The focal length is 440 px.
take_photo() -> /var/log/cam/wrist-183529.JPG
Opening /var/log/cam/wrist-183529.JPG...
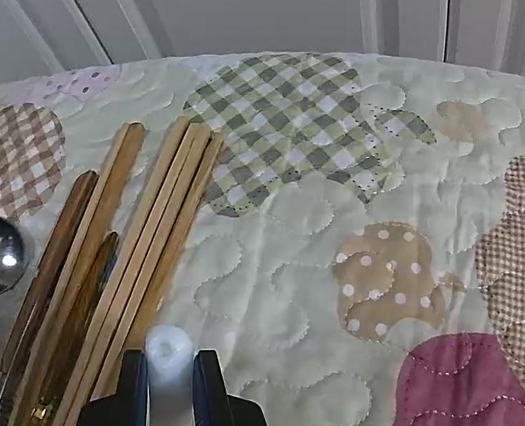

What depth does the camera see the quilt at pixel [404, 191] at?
18.9 centimeters.
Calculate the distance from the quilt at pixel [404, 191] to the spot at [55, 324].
16.7 centimeters.
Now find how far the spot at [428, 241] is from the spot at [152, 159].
14.3 centimeters.
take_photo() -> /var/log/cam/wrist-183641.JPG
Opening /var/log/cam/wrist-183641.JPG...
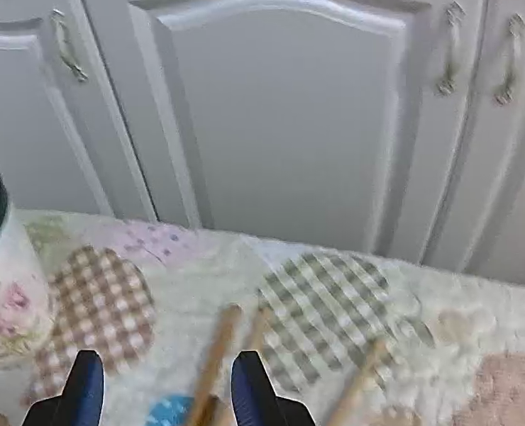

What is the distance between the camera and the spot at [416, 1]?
39.3 centimeters.
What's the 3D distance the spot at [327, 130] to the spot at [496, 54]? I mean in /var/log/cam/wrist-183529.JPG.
39.0 centimeters.
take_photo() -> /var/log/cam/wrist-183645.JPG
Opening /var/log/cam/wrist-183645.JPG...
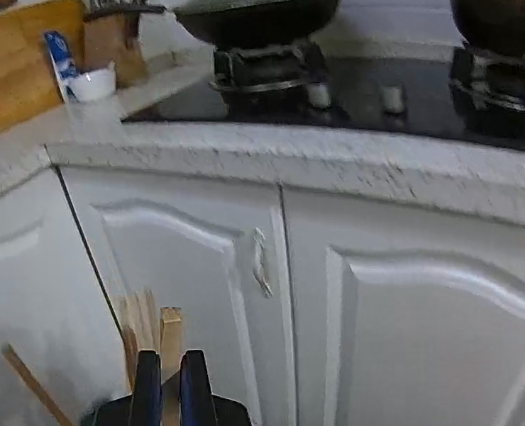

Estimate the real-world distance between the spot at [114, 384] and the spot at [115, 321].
18.1 centimeters.
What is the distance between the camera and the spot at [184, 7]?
70.7 centimeters.
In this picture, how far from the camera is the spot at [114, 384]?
97.1 centimeters.
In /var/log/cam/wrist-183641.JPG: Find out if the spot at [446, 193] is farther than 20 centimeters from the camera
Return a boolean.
True
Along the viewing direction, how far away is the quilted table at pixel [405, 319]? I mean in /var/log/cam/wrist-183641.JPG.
29.7 centimeters.
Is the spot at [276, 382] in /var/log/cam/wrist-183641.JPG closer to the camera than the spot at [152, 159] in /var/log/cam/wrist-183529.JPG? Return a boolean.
False
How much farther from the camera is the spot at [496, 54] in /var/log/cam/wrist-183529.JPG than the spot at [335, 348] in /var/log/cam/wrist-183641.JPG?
17.1 centimeters.
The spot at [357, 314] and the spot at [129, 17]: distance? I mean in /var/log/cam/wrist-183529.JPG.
48.9 centimeters.
